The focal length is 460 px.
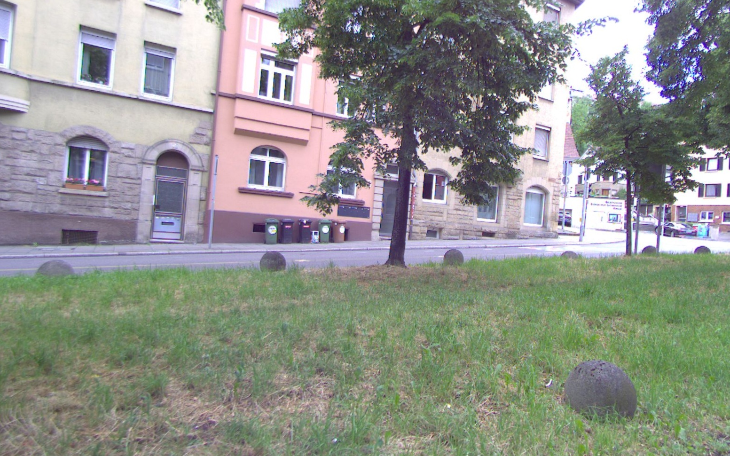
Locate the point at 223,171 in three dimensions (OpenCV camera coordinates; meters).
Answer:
(-5.25, -2.03, 17.37)

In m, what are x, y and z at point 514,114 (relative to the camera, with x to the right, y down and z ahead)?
(2.87, -2.10, 8.72)

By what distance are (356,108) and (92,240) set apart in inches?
472

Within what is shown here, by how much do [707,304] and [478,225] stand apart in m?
17.0

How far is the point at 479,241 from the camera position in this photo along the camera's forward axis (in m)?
20.1

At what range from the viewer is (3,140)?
14.4m

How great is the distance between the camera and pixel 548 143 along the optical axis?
83.2 feet

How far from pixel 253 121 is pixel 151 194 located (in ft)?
14.4

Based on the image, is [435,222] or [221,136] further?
[435,222]

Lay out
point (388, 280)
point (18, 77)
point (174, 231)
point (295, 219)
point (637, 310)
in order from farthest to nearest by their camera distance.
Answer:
point (295, 219)
point (174, 231)
point (18, 77)
point (388, 280)
point (637, 310)

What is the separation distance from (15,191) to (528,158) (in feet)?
72.7

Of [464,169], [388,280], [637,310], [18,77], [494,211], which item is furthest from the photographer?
[494,211]

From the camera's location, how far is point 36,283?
19.8ft

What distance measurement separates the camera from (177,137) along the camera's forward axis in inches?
651

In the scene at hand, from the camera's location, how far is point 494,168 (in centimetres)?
885

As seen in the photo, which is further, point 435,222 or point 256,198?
point 435,222

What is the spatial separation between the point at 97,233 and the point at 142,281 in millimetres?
10897

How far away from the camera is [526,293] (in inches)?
250

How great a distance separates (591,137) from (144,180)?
47.9 feet

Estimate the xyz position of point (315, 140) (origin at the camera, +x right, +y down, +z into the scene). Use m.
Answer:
(-2.02, -3.42, 18.99)

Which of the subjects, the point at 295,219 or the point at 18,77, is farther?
the point at 295,219

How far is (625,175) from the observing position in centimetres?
1301

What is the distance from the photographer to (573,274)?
345 inches
